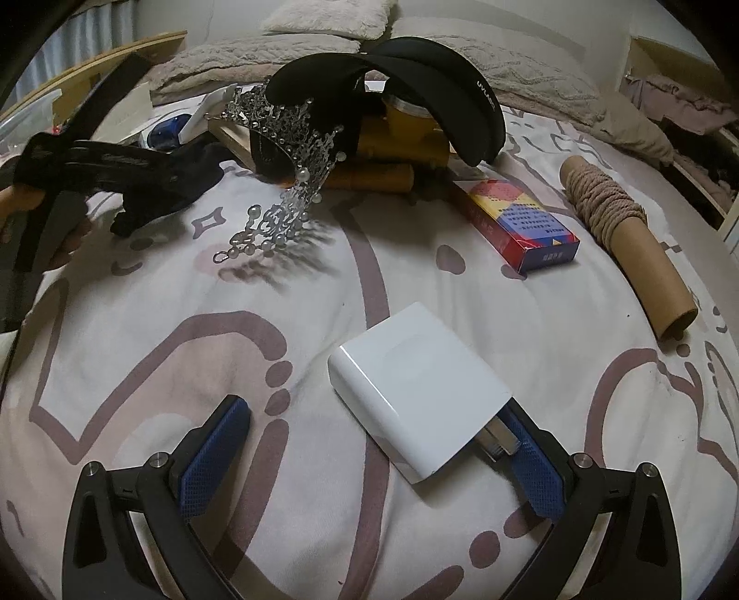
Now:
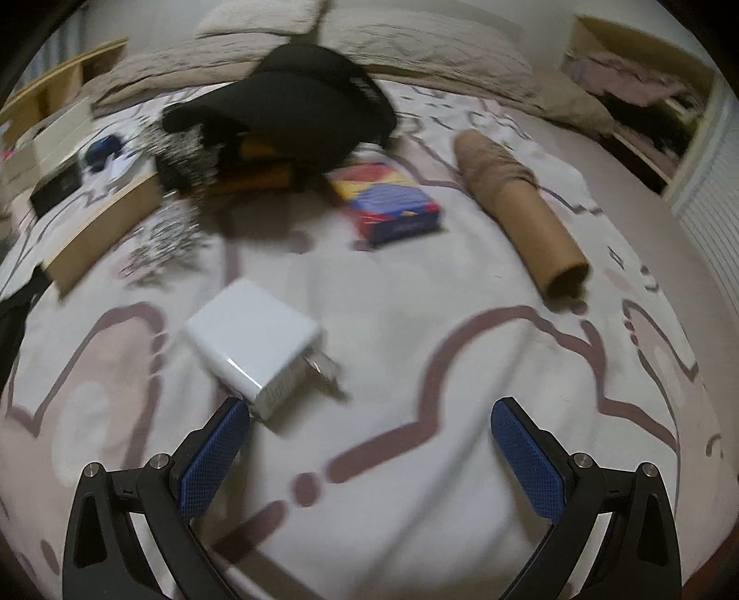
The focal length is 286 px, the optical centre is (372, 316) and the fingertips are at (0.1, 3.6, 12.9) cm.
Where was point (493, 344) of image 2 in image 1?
[636, 386]
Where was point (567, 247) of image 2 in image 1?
[682, 292]
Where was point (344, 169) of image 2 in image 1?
[474, 182]
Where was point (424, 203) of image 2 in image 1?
[564, 232]
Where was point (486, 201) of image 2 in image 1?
[602, 235]
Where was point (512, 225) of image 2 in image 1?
[631, 262]
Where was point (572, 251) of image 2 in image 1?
[685, 297]
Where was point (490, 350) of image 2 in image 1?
[634, 393]
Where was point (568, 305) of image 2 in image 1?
[674, 347]
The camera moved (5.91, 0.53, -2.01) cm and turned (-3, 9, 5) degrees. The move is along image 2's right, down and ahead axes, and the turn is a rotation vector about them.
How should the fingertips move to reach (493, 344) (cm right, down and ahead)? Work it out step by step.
In image 1: (636, 386)
Lens distortion: too large to triangulate
Depth by eye ~ 14.0 cm
Right of the camera ~ 6.4 cm
Down from the camera ~ 1.4 cm
Offset = (right, down, depth) - fingertips = (6.4, 1.4, 14.0) - (0.1, 3.6, 12.9) = (6.3, -2.2, 1.1) cm
Between the fingers? no
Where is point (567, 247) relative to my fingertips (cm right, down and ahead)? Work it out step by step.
In image 1: (682, 292)
Lens distortion: too large to triangulate
Depth by eye ~ 14.9 cm
Right of the camera ~ 12.6 cm
Down from the camera ~ -4.5 cm
Offset = (right, down, depth) - fingertips = (12.6, -4.5, 14.9) - (0.1, 3.6, 12.9) = (12.5, -8.1, 2.0) cm
Between the fingers? no
